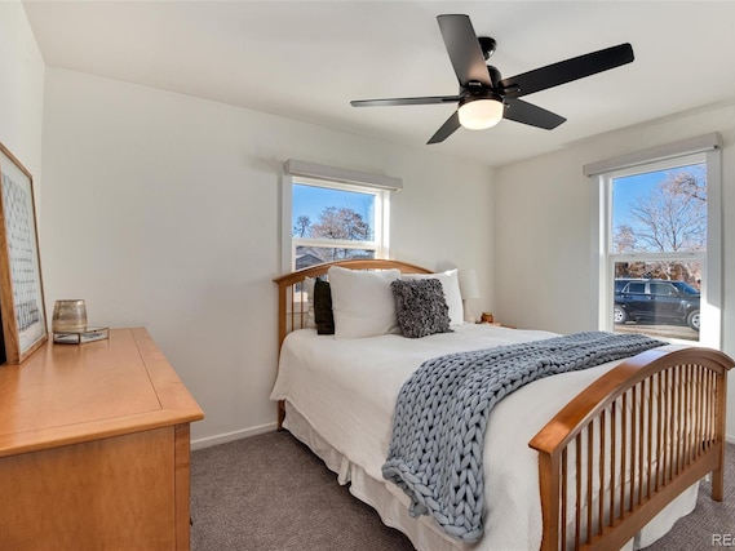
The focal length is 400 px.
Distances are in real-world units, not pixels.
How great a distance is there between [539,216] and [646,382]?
8.44 ft

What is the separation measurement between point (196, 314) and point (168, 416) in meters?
1.87

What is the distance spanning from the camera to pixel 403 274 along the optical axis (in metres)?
3.39

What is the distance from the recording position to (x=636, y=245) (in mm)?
3202

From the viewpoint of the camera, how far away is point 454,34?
1448mm

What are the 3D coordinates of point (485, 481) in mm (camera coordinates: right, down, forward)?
(366, 640, 1218)

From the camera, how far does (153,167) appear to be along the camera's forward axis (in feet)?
8.34

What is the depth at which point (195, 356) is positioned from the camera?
267cm

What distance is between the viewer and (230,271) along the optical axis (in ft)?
9.10

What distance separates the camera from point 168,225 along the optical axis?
102 inches

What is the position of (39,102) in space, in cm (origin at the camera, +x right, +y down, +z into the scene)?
(-173, -92, 217)

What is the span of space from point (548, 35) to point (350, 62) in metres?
1.01

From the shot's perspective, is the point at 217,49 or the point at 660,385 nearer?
the point at 660,385

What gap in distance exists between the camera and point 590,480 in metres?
1.23

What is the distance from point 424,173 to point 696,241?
7.25 feet

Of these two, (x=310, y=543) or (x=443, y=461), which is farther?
(x=310, y=543)

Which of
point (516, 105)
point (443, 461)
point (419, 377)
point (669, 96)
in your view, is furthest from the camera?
point (669, 96)

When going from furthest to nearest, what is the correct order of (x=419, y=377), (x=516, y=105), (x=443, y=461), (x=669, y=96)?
(x=669, y=96), (x=516, y=105), (x=419, y=377), (x=443, y=461)

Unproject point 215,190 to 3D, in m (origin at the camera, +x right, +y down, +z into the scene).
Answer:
(-1.02, -0.58, 2.72)

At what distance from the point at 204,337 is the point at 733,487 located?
10.5 ft

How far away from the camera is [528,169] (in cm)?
394

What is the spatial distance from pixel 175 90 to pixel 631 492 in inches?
125

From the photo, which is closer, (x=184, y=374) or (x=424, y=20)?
(x=424, y=20)
